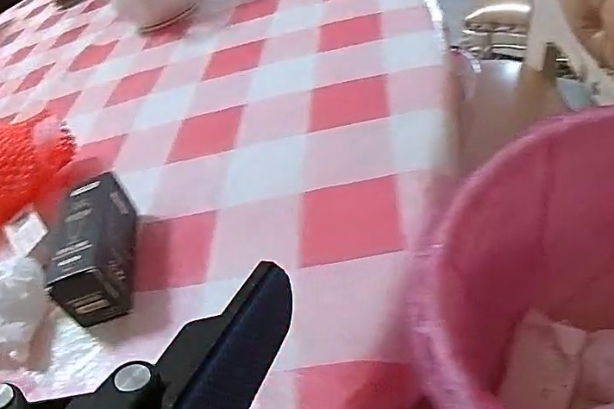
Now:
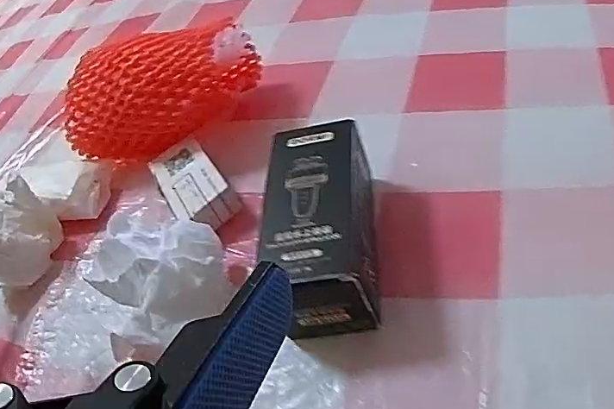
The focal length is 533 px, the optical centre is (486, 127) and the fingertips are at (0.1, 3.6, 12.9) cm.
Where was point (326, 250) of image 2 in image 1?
[82, 255]
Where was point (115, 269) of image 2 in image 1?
out of view
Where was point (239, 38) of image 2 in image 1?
[57, 125]
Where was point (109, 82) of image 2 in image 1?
out of view
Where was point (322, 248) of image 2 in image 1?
[80, 255]
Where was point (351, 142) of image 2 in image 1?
[109, 187]
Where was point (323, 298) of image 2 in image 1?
[81, 288]
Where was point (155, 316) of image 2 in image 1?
out of view
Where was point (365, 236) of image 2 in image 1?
[115, 249]
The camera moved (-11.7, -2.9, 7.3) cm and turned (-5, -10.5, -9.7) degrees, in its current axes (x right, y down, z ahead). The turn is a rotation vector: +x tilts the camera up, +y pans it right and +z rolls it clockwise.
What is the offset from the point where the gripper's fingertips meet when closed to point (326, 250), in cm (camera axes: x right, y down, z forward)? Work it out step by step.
In image 1: (82, 255)
Lens distortion: too large to triangulate
Estimated depth ≈ 17.7 cm
Right of the camera ≈ -5.6 cm
Down from the camera ≈ 4.3 cm
From the fingertips = (right, down, depth) - fingertips = (-5.6, 4.3, 17.7) - (0.1, 3.6, 12.9) = (-5.7, 0.7, 4.8) cm
Between the fingers? no
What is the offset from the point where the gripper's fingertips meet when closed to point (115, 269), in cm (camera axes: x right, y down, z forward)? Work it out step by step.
In image 1: out of view, so can't triangulate
Estimated depth ≈ 17.2 cm
Right of the camera ≈ -15.1 cm
Down from the camera ≈ 5.8 cm
From the fingertips = (right, down, depth) - fingertips = (-15.1, 5.8, 17.2) - (0.1, 3.6, 12.9) = (-15.2, 2.2, 4.3) cm
Between the fingers? no
